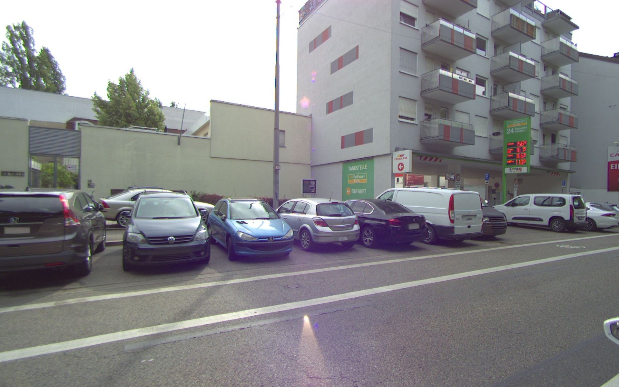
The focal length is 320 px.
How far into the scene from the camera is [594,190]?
30626mm

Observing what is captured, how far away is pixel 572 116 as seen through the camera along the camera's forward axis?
27.8 meters

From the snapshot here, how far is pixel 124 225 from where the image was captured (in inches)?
475

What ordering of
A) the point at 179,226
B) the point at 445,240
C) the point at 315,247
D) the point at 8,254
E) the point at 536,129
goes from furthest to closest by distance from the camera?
the point at 536,129 → the point at 445,240 → the point at 315,247 → the point at 179,226 → the point at 8,254

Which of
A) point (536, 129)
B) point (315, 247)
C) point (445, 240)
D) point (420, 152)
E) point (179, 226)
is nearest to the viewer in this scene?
point (179, 226)

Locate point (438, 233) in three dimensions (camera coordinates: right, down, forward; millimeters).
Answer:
(4222, 1187, 10569)

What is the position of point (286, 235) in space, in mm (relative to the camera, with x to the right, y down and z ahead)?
(-653, 977, 8129)

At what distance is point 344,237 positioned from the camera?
898 centimetres

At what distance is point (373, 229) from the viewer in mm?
9700

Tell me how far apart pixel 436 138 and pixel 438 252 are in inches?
480

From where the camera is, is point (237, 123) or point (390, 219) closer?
point (390, 219)

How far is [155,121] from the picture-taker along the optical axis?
31305 millimetres

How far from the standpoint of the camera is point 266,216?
8352 mm

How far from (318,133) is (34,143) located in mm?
17850

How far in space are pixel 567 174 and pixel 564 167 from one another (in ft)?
14.9

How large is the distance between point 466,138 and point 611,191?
20593 mm

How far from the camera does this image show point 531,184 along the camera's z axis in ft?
107

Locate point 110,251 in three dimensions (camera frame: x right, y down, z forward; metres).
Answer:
(-5.31, 1.40, 8.37)

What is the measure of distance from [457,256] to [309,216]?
405 centimetres

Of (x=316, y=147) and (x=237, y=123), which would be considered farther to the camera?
(x=316, y=147)

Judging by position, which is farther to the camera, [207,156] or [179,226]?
[207,156]

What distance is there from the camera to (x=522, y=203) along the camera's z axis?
1702 centimetres

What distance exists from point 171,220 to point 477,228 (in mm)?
9767
